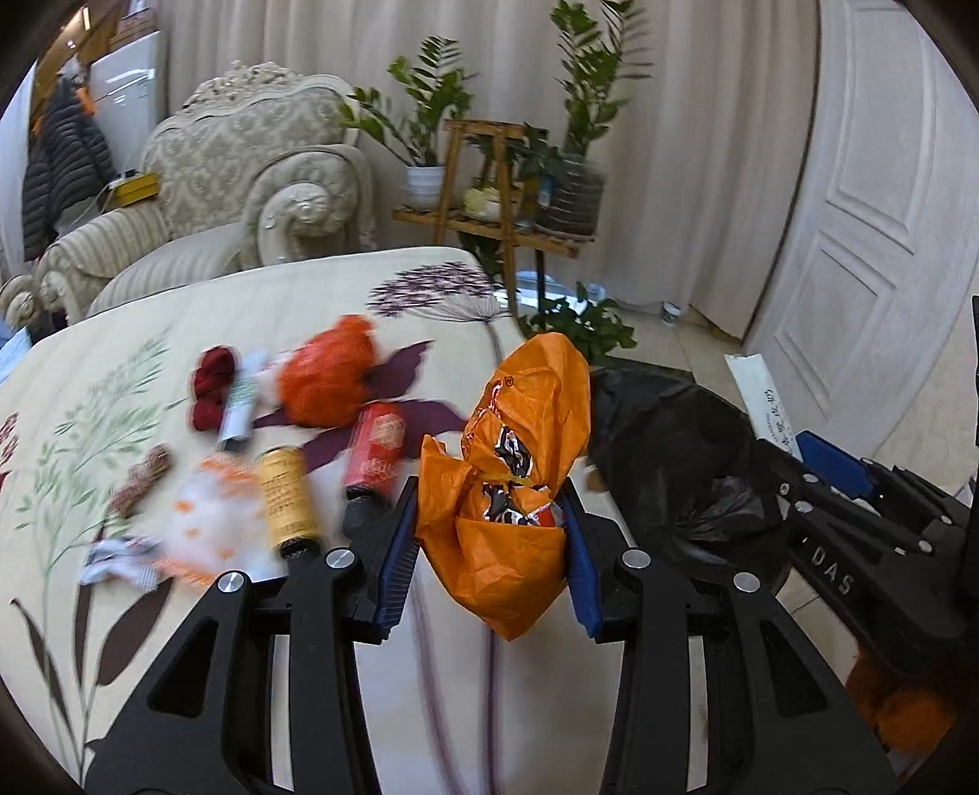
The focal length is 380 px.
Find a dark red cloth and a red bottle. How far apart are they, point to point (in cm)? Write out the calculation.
Dark red cloth: pixel (212, 386), depth ~ 19.1 cm
Red bottle: pixel (374, 456), depth ~ 16.2 cm
Gap in the image plane ~ 12.8 cm
Depth gap = 19.1 - 16.2 = 2.9 cm
Distance = sqrt(gap in the image plane**2 + depth gap**2) = sqrt(12.8**2 + 2.9**2) = 13.1 cm
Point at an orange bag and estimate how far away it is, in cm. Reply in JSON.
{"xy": [328, 380], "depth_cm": 18.1}
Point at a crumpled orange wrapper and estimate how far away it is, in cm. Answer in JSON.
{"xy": [521, 453], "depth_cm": 10.8}
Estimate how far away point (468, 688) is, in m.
0.106
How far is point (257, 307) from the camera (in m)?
0.300
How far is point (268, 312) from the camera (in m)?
0.293
